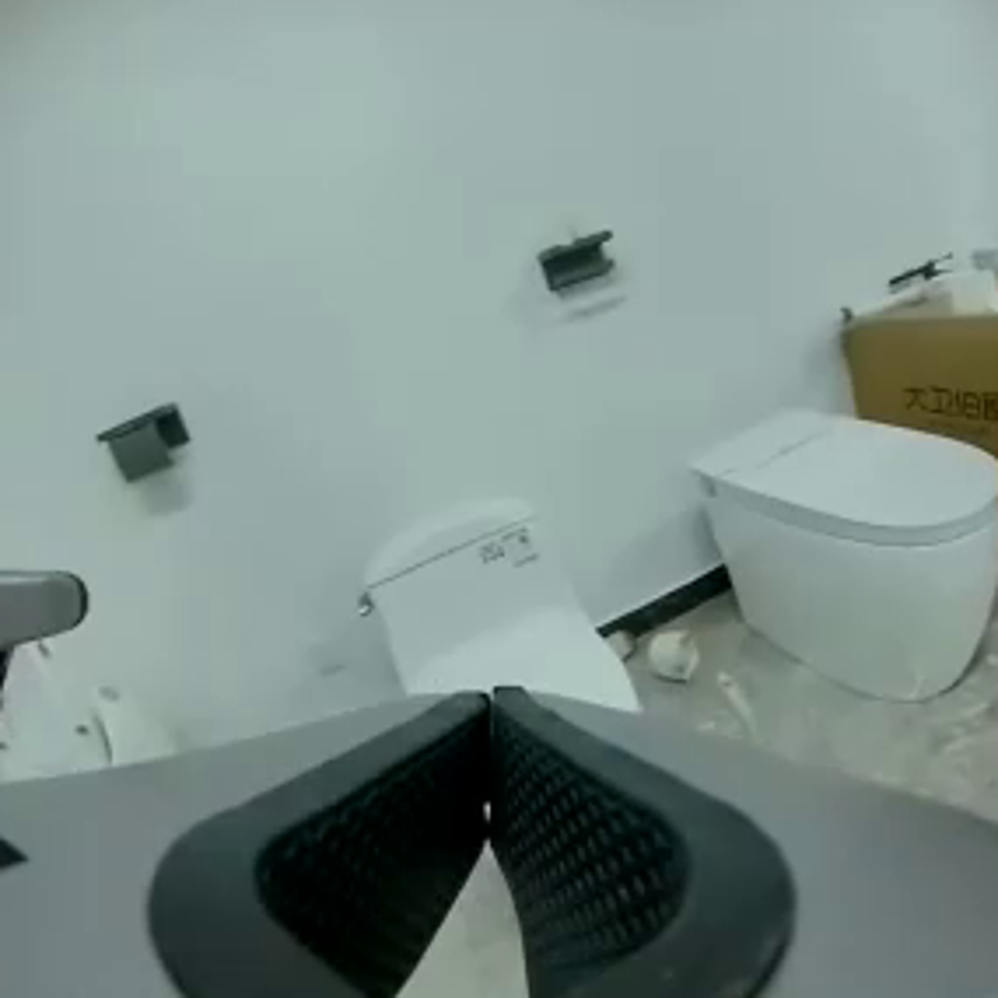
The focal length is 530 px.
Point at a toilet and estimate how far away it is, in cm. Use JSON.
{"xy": [484, 597], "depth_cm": 103.0}
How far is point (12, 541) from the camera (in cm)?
111.5
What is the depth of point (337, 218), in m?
1.160
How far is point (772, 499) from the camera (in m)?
0.997
